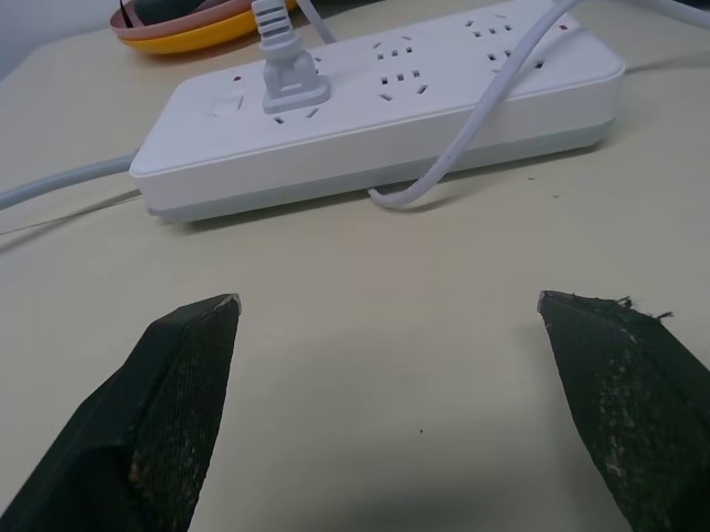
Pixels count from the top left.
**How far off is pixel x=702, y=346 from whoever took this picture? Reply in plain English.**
Seen from the camera, pixel x=702, y=346 lies at a depth of 11.2 centimetres.

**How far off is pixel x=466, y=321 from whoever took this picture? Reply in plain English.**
In this image, the depth of pixel x=466, y=321 is roughly 13.2 centimetres.

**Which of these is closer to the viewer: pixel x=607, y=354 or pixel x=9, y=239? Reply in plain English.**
Between pixel x=607, y=354 and pixel x=9, y=239, the lens is nearest to pixel x=607, y=354.

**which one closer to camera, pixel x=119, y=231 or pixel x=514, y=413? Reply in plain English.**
Comparing how far pixel x=119, y=231 and pixel x=514, y=413 are from the camera, the nearer is pixel x=514, y=413.

